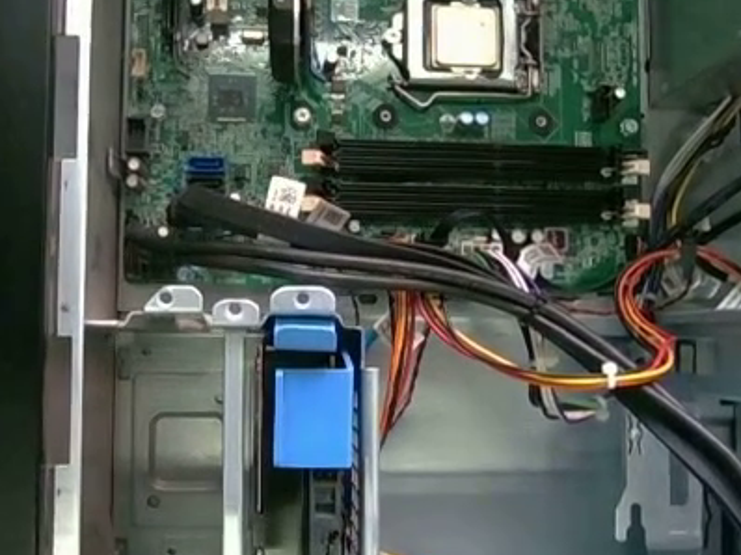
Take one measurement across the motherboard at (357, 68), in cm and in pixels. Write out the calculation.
True size ≈ 24.4 cm
Edge pixels: (125, 68), (639, 68)
Apparent size = 639 - 125 = 514 px
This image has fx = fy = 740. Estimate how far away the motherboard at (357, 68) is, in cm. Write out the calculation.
Depth = focal length * true size / apparent size = 740 * 24.4 / 514 = 35.1 cm
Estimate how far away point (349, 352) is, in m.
0.207
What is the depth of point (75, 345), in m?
0.183
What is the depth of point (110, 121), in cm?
31.4
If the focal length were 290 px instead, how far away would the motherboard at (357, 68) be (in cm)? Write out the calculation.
Depth = focal length * true size / apparent size = 290 * 24.4 / 514 = 13.8 cm
